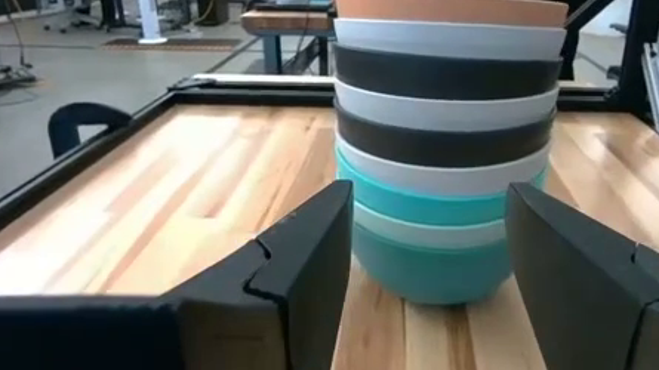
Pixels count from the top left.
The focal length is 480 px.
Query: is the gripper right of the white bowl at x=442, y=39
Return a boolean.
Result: false
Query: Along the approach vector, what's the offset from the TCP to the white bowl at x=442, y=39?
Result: around 14.4 centimeters
